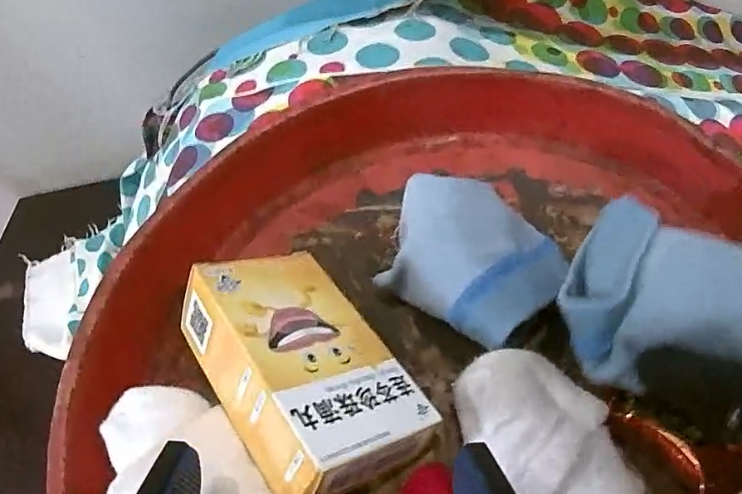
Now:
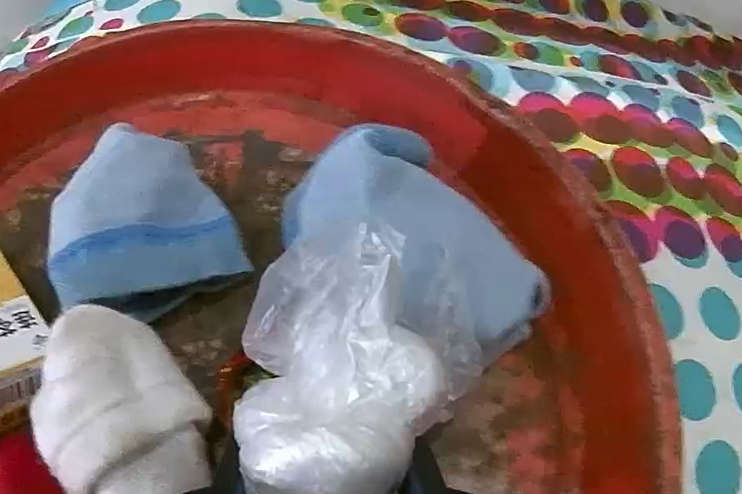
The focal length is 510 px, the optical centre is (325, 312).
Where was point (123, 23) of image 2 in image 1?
[345, 67]
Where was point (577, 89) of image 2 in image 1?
[731, 112]
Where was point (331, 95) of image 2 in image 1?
[571, 135]
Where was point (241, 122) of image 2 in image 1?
[499, 161]
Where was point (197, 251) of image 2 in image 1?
[546, 282]
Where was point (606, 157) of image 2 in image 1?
out of view
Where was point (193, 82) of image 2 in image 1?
[442, 125]
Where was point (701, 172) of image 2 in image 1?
out of view
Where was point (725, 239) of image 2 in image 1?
out of view
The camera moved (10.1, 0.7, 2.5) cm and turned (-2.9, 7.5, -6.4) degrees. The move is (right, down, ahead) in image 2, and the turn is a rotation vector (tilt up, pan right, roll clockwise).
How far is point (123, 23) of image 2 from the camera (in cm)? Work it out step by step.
Same point in image 1: (345, 67)
Lens distortion: too large to triangulate
Depth by eye ≈ 22.8 cm
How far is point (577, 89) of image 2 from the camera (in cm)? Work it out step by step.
Same point in image 1: (731, 112)
Lens distortion: too large to triangulate
Depth by eye ≈ 22.0 cm
